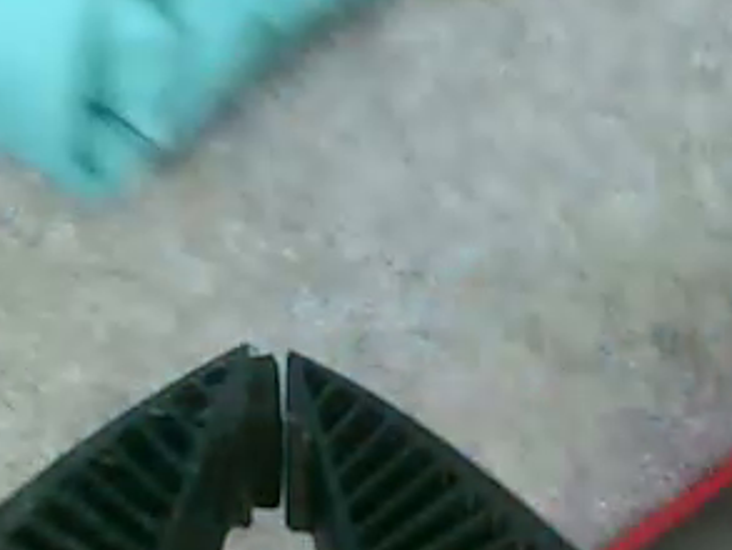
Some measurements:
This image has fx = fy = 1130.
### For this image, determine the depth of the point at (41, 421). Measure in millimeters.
212 millimeters

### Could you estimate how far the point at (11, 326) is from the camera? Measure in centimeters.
20.3 centimeters

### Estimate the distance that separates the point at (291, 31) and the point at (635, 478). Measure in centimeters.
11.1 centimeters

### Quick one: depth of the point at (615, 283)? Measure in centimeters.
20.7 centimeters

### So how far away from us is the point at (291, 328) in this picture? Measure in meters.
0.207 meters

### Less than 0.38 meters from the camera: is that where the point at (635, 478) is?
yes

